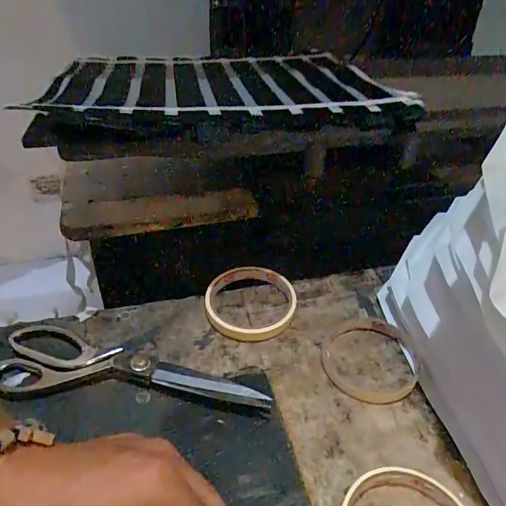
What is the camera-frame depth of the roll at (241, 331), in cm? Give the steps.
Opposite edges: (204, 304), (297, 304)
Real size parallel to the image plane ≈ 9.2 cm
Size in the image = 297 - 204 = 93 px
Focal length ≈ 410 px
Depth = focal length · real size / size in the image = 410 · 9.2 / 93 = 40.6 cm
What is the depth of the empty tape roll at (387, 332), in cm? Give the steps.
Opposite edges: (321, 364), (420, 364)
Real size parallel to the image plane ≈ 8.7 cm
Size in the image = 420 - 321 = 99 px
Depth = focal length · real size / size in the image = 410 · 8.7 / 99 = 36.0 cm
